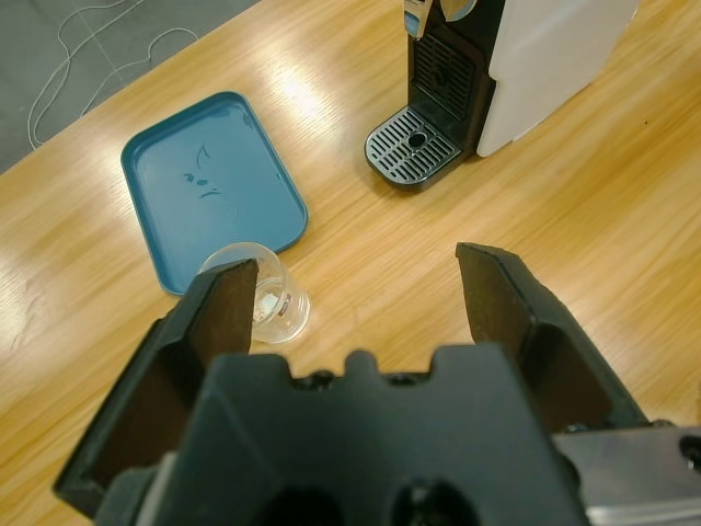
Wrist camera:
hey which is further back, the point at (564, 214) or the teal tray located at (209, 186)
The teal tray located at (209, 186).
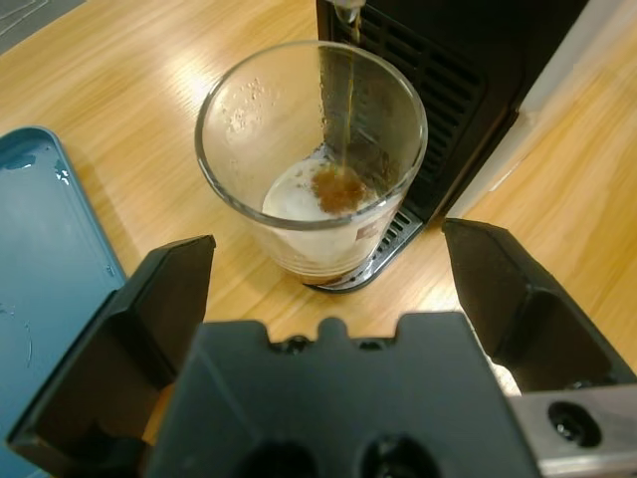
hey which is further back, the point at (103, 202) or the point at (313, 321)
The point at (103, 202).
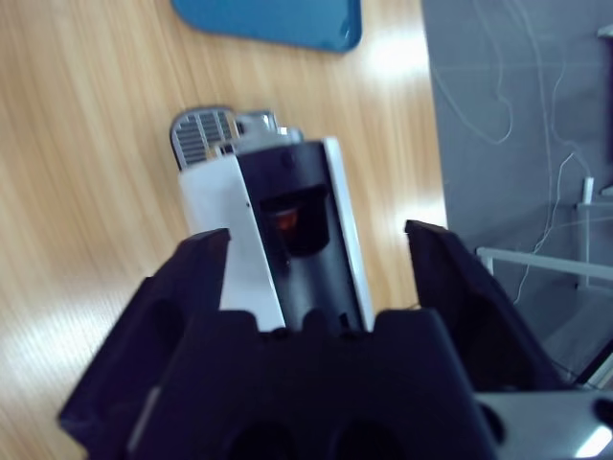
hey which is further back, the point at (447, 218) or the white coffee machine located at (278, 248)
The point at (447, 218).
